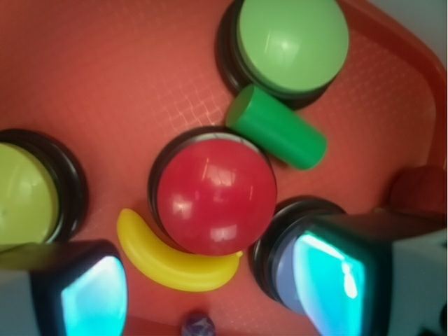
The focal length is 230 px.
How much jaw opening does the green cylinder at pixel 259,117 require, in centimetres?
2.7 cm

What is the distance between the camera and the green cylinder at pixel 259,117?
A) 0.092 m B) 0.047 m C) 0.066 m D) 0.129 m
D) 0.129 m

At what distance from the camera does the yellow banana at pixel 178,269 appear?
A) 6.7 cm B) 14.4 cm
B) 14.4 cm

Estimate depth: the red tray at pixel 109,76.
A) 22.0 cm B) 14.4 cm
B) 14.4 cm

